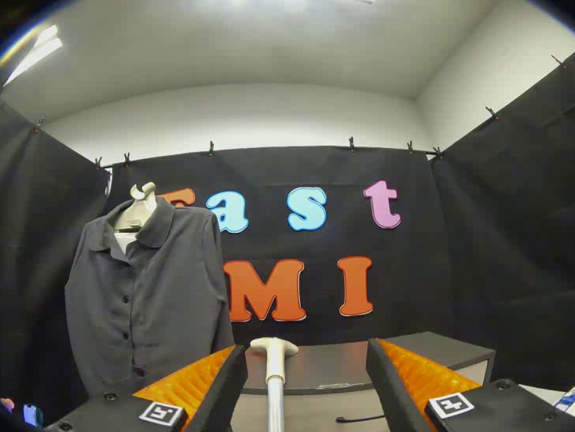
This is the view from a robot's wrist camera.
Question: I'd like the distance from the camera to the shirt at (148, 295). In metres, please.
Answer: 0.51 metres from the camera.

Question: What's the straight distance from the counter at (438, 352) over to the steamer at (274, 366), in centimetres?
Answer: It's about 38 centimetres.

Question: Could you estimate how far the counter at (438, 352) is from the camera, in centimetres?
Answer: I'd estimate 44 centimetres.

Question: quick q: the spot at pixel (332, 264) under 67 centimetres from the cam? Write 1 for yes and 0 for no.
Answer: 0

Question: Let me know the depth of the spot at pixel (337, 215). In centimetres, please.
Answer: The spot at pixel (337, 215) sits about 136 centimetres away.

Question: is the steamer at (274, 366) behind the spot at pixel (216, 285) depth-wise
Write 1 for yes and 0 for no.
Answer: 0

